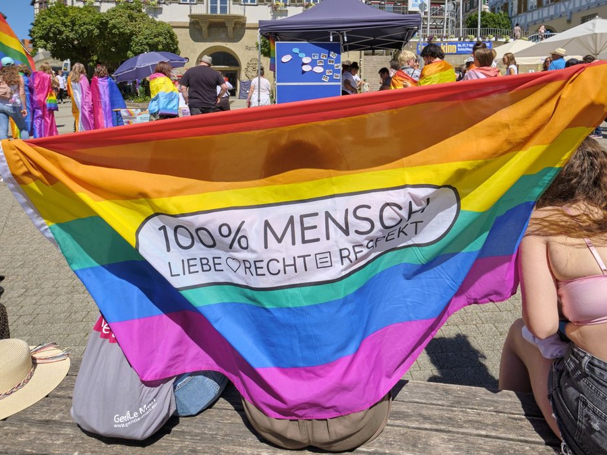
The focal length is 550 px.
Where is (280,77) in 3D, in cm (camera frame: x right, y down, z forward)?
(-46, -300, 1094)

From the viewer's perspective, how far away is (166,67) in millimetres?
10512

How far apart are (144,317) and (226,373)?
0.37m

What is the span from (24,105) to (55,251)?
512 cm

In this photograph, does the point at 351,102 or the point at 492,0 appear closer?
the point at 351,102

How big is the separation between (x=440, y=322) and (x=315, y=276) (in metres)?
0.54

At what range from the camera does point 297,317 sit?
1921mm

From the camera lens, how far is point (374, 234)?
1932mm

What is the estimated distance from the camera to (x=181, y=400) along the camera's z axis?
6.67ft

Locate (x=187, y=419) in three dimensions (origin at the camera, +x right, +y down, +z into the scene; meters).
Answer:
(-0.44, 0.73, 2.05)

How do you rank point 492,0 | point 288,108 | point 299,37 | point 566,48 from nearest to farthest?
1. point 288,108
2. point 299,37
3. point 566,48
4. point 492,0

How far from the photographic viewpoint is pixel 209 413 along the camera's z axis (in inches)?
81.9

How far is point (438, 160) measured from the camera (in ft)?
6.39

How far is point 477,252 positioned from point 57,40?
44918 millimetres

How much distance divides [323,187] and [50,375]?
140 centimetres

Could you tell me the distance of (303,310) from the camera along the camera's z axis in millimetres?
1920

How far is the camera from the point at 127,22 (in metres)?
41.2

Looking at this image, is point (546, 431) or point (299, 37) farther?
point (299, 37)

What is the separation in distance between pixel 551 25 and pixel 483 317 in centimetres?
5339

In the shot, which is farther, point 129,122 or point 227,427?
point 129,122

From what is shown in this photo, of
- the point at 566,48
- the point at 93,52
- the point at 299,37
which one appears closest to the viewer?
the point at 299,37

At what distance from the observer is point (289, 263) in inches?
75.1

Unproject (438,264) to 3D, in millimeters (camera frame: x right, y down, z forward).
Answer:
(496, 136, 2031)
